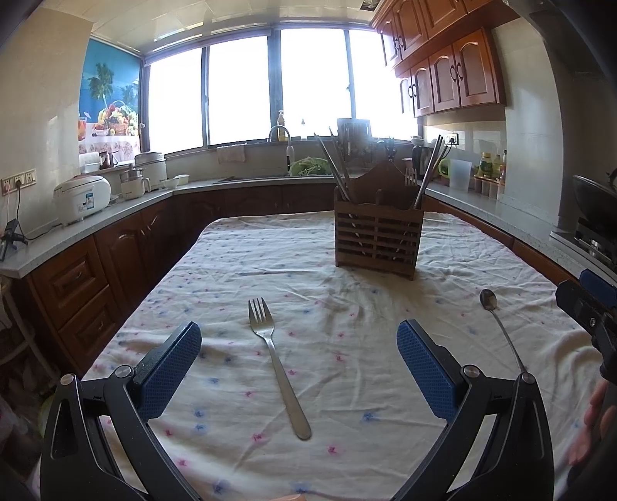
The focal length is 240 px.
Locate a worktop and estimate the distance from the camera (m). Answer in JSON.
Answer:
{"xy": [239, 247], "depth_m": 0.517}

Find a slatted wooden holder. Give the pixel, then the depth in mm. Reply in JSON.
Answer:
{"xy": [377, 242], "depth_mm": 369}

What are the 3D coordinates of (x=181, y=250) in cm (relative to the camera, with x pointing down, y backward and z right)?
(-1.6, -148.9, -78.7)

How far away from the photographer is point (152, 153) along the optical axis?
1.447 metres

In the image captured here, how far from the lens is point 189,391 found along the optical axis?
18.2 cm

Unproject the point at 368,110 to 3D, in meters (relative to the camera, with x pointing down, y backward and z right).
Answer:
(-1.261, -1.768, 0.631)

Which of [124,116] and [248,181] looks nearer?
[248,181]

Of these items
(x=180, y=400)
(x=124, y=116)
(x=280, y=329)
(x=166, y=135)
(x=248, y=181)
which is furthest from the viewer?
(x=166, y=135)

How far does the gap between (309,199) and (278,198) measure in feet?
0.584

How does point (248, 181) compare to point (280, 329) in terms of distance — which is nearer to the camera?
point (280, 329)

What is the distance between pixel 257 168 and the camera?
70.94 inches

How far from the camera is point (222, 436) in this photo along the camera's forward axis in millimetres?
142

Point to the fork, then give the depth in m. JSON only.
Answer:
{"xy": [278, 362], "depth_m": 0.221}

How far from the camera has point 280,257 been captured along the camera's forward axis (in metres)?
0.458

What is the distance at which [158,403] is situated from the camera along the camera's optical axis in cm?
6.2

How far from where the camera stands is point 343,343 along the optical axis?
9.62 inches

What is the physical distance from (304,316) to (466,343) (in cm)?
20.8

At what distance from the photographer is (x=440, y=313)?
0.272 m

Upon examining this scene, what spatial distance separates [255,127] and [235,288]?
1920mm

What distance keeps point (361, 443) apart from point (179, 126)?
2450 mm
